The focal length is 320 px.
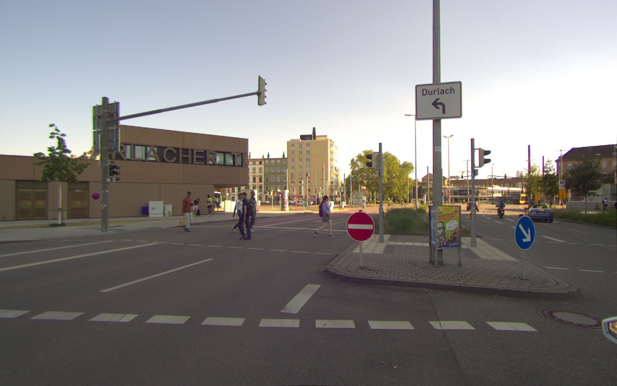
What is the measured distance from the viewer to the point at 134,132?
27167mm

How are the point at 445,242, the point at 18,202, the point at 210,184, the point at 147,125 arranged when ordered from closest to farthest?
the point at 445,242
the point at 18,202
the point at 147,125
the point at 210,184

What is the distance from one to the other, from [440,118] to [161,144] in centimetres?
2707

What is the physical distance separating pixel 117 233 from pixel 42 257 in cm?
676

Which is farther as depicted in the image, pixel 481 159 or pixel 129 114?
pixel 129 114

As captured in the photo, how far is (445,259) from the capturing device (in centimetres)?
746

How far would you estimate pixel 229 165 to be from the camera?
105 feet

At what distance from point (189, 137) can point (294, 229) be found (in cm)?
1935

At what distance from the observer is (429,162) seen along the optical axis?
7.08m

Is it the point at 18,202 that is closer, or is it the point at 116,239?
the point at 116,239

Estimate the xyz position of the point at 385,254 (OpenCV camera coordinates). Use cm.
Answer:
(187, 142, 791)

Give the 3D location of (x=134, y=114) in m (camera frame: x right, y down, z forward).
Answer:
(-8.14, -3.57, 14.56)

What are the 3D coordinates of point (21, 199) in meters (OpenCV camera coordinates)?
(-21.30, 0.28, 23.28)

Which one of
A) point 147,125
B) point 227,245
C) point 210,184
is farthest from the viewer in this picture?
point 210,184

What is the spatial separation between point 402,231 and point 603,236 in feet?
28.7

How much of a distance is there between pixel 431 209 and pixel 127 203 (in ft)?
88.3

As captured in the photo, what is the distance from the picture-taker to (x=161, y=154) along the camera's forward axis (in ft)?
93.5

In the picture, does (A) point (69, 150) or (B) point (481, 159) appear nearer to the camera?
(B) point (481, 159)

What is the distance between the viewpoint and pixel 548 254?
8910mm

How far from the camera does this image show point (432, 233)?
269 inches

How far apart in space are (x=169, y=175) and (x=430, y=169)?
26.7 m

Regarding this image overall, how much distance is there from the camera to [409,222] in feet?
49.4

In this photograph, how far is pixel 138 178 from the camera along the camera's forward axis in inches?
1075
